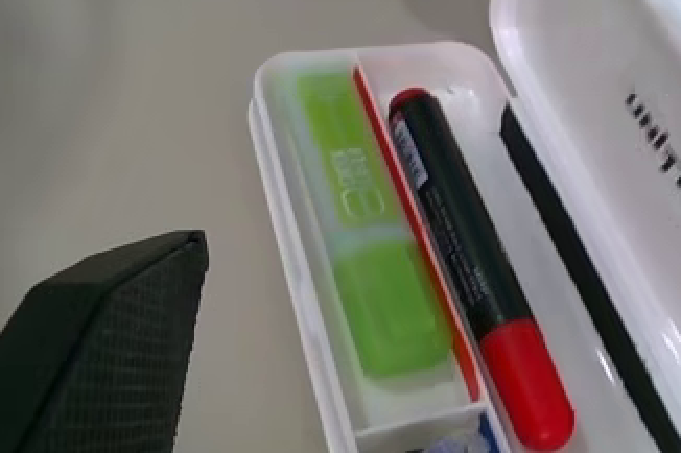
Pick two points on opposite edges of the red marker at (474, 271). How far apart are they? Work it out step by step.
Actual size ≈ 1.7 cm
Edges: (452, 281), (506, 259)
Size in pixels = sqrt((506 - 452)^2 + (281 - 259)^2) = 58 px
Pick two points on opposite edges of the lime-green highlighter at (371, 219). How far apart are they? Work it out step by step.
Actual size ≈ 2.5 cm
Edges: (323, 235), (401, 210)
Size in pixels = sqrt((401 - 323)^2 + (235 - 210)^2) = 82 px
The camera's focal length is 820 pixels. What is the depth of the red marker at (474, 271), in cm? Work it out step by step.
Depth = focal length * actual size / size in pixels = 820 * 1.7 / 58 = 24.0 cm
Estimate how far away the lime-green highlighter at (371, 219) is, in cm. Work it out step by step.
Depth = focal length * actual size / size in pixels = 820 * 2.5 / 82 = 25.0 cm
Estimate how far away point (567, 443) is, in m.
0.23
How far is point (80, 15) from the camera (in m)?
0.30
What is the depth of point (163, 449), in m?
0.09
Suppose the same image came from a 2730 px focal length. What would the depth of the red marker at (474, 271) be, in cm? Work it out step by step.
Depth = focal length * actual size / size in pixels = 2730 * 1.7 / 58 = 80.0 cm
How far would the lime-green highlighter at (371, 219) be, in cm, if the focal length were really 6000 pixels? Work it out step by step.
Depth = focal length * actual size / size in pixels = 6000 * 2.5 / 82 = 182.9 cm
